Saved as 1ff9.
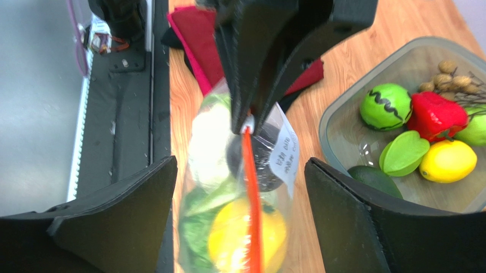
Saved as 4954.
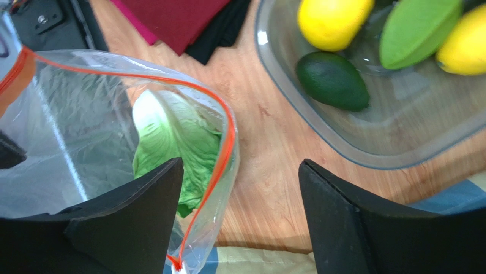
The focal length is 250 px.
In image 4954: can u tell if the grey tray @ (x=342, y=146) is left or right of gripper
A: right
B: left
A
